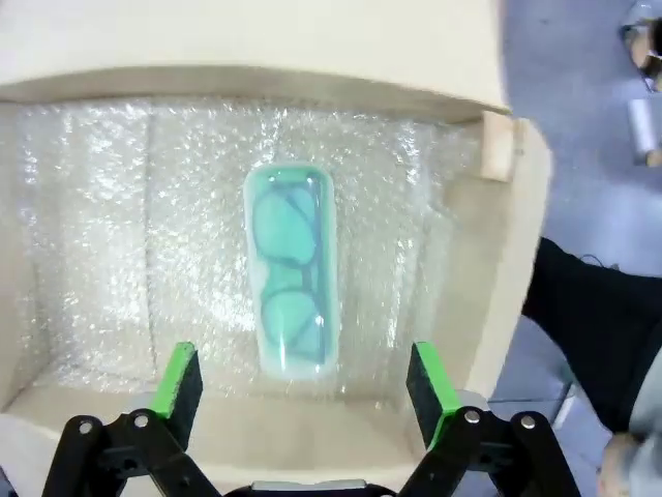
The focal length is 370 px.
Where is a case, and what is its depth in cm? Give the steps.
Pixel: (292, 267)
Opposite edges: (251, 275), (335, 269)
Apparent size = √((335 − 251)² + (275 − 269)²) = 84 px
Physical size ≈ 6.0 cm
Depth = focal length × physical size / apparent size = 370 × 6.0 / 84 = 26.4 cm
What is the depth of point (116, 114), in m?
0.233
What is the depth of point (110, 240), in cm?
26.5
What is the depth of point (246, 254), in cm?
27.6
